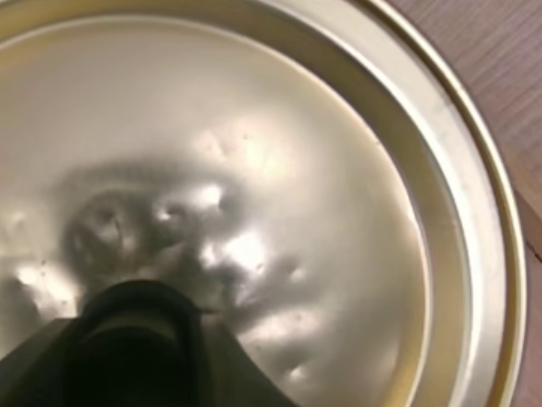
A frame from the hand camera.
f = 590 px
- If I drew a straight line from pixel <536, 373> to pixel <541, 344>, how long would it be? Use millimeters.
- About 12 millimeters.
- Along the viewing direction, how far away is pixel <541, 344>? Use millimeters.
- About 253 millimeters.
- Would you say pixel <509, 18> lies more than 500 millimeters from where the camera is?
- No.
- Estimate depth: pixel <535, 173>. Use millimeters.
- About 236 millimeters.
- What distance is pixel <536, 373> from the camera at? Use millimeters.
- About 253 millimeters.
- Distance of pixel <473, 51> from camera < 100 millimeters?
- No.
- So how far is pixel <473, 51> from pixel <509, 18>? Use millimeters.
- About 18 millimeters.
